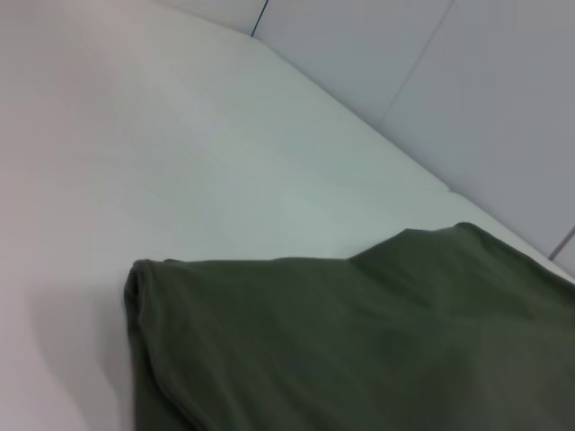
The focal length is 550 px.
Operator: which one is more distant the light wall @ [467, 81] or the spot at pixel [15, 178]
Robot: The light wall @ [467, 81].
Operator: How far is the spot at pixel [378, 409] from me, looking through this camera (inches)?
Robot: 13.1 in.
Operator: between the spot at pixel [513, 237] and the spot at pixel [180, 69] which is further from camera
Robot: The spot at pixel [513, 237].
